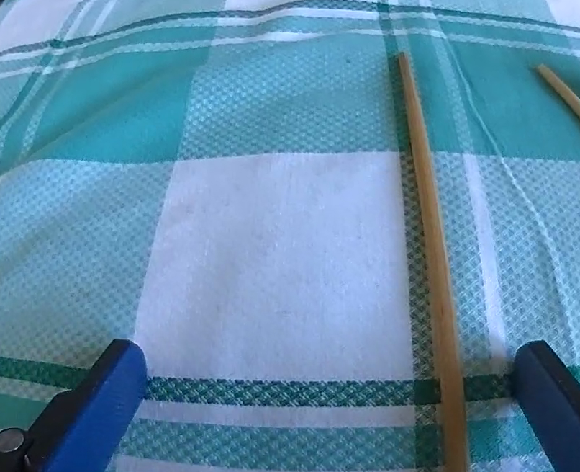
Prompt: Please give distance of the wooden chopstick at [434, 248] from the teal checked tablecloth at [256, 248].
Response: The estimated distance from the teal checked tablecloth at [256, 248] to the wooden chopstick at [434, 248] is 2.0 inches.

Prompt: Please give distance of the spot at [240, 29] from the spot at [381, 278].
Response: The estimated distance from the spot at [381, 278] to the spot at [240, 29] is 5.4 inches.

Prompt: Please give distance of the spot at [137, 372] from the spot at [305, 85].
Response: The estimated distance from the spot at [305, 85] to the spot at [137, 372] is 4.7 inches.

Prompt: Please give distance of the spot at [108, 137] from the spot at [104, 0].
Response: The estimated distance from the spot at [104, 0] to the spot at [108, 137] is 5.1 inches.

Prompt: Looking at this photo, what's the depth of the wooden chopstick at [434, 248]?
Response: In this image, the depth of the wooden chopstick at [434, 248] is roughly 4.9 inches.

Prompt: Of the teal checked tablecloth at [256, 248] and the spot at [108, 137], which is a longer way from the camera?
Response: Of the teal checked tablecloth at [256, 248] and the spot at [108, 137], the one sitting further away is the spot at [108, 137].

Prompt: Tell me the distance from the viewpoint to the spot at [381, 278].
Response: The range from the camera to the spot at [381, 278] is 4.8 inches.

